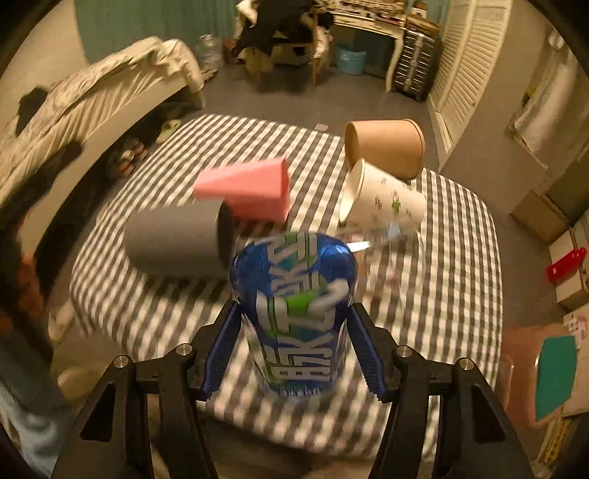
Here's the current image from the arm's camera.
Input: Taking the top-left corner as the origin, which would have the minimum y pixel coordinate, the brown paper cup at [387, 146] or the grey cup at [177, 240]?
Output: the brown paper cup
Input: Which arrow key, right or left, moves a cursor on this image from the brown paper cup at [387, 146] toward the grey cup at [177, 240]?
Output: left
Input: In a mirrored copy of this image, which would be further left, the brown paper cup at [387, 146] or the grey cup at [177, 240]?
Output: the brown paper cup
